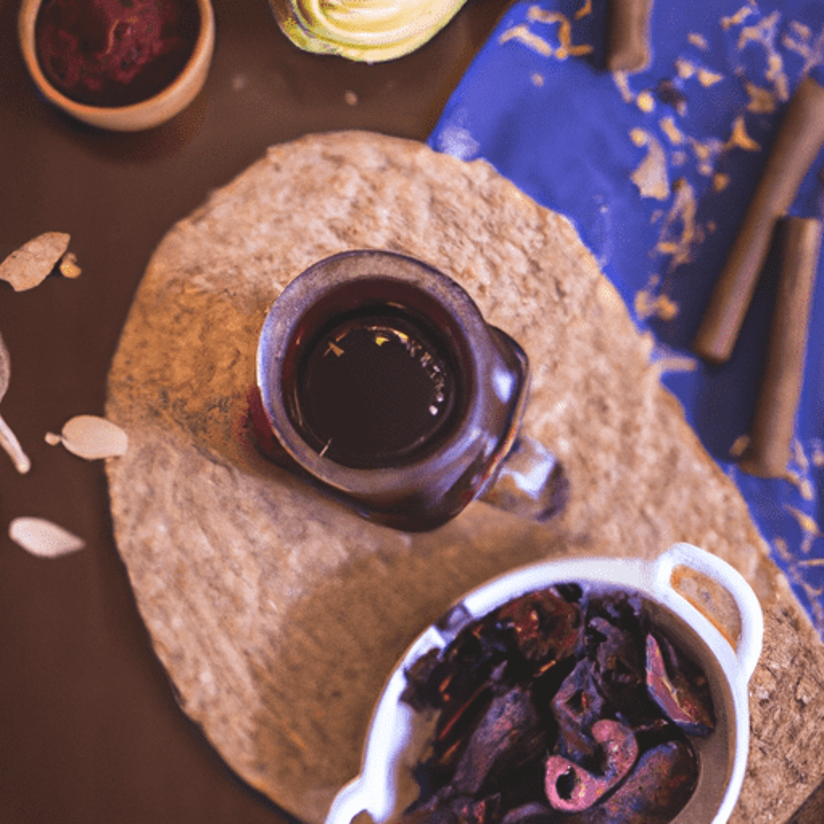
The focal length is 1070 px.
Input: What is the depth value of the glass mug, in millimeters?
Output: The glass mug sits about 377 millimetres away.
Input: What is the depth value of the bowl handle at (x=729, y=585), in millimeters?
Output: The bowl handle at (x=729, y=585) sits about 363 millimetres away.
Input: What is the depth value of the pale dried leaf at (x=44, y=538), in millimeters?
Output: The pale dried leaf at (x=44, y=538) sits about 419 millimetres away.
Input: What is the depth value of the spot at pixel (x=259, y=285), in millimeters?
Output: The spot at pixel (x=259, y=285) sits about 418 millimetres away.
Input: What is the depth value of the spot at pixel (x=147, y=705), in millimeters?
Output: The spot at pixel (x=147, y=705) sits about 416 millimetres away.
